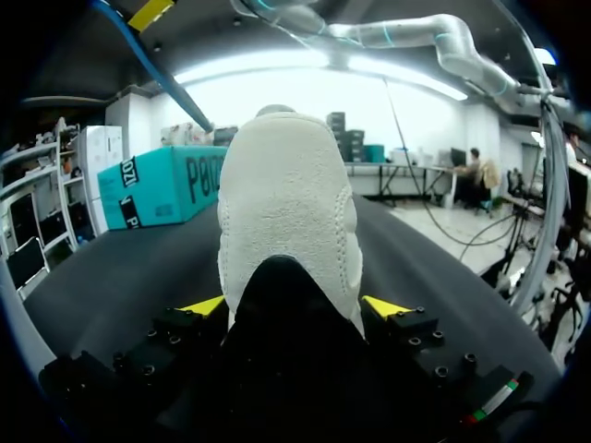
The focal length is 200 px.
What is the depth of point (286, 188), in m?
0.080
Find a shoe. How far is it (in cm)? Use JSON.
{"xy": [288, 202], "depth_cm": 8.0}
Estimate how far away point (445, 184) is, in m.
3.066
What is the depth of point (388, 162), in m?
2.781
